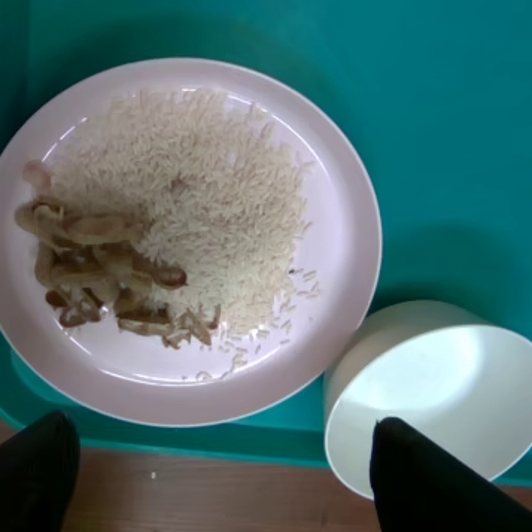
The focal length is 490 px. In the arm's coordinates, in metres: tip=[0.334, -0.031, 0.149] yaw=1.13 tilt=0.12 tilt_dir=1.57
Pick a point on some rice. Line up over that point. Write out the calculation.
Rice: at (173, 160)
Going straight down, the gripper lands at: (193, 221)
Offset right in the picture ~ -0.008 m
Offset up in the picture ~ 0.027 m
Picture right, in the arm's axes = (cos(yaw), sin(yaw)) = (cos(1.13), sin(1.13)) = (0.427, 0.904)
Picture up, in the arm's axes = (-sin(yaw), cos(yaw)) = (-0.904, 0.427)
Move = offset right * picture right + offset up * picture up = -0.008 * (0.427, 0.904) + 0.027 * (-0.904, 0.427) = (-0.028, 0.004) m
Target = tip + move = (0.334, -0.031) + (-0.028, 0.004) = (0.306, -0.027) m
Distance to move = sqrt((-0.028)**2 + 0.004**2) = 0.028 m
Lined up before moving (within 0.02 m)? 0.028 >= 0.02, so no
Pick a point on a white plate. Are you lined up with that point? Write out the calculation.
White plate: at (146, 383)
Going straight down, the gripper lands at: (193, 221)
Offset right in the picture ~ -0.027 m
Offset up in the picture ~ -0.096 m
Picture right, in the arm's axes = (cos(yaw), sin(yaw)) = (cos(1.13), sin(1.13)) = (0.427, 0.904)
Picture up, in the arm's axes = (-sin(yaw), cos(yaw)) = (-0.904, 0.427)
Move = offset right * picture right + offset up * picture up = -0.027 * (0.427, 0.904) + (-0.096) * (-0.904, 0.427) = (0.075, -0.065) m
Target = tip + move = (0.334, -0.031) + (0.075, -0.065) = (0.409, -0.096) m
Distance to move = sqrt(0.075**2 + (-0.065)**2) = 0.099 m
Lined up (within 0.02 m)? 0.099 >= 0.02, so no
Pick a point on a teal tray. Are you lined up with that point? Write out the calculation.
Teal tray: at (511, 102)
Going straight down, the gripper lands at: (193, 221)
Offset right in the picture ~ 0.152 m
Offset up in the picture ~ 0.051 m
Picture right, in the arm's axes = (cos(yaw), sin(yaw)) = (cos(1.13), sin(1.13)) = (0.427, 0.904)
Picture up, in the arm's axes = (-sin(yaw), cos(yaw)) = (-0.904, 0.427)
Move = offset right * picture right + offset up * picture up = 0.152 * (0.427, 0.904) + 0.051 * (-0.904, 0.427) = (0.019, 0.159) m
Target = tip + move = (0.334, -0.031) + (0.019, 0.159) = (0.353, 0.128) m
Distance to move = sqrt(0.019**2 + 0.159**2) = 0.160 m
Lined up (within 0.02 m)? 0.160 >= 0.02, so no
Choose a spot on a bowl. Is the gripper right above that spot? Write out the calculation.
Bowl: at (435, 368)
Going straight down, the gripper lands at: (193, 221)
Offset right in the picture ~ 0.142 m
Offset up in the picture ~ -0.099 m
Picture right, in the arm's axes = (cos(yaw), sin(yaw)) = (cos(1.13), sin(1.13)) = (0.427, 0.904)
Picture up, in the arm's axes = (-sin(yaw), cos(yaw)) = (-0.904, 0.427)
Move = offset right * picture right + offset up * picture up = 0.142 * (0.427, 0.904) + (-0.099) * (-0.904, 0.427) = (0.150, 0.086) m
Target = tip + move = (0.334, -0.031) + (0.150, 0.086) = (0.484, 0.055) m
Distance to move = sqrt(0.150**2 + 0.086**2) = 0.173 m
Lined up (within 0.02 m)? 0.173 >= 0.02, so no
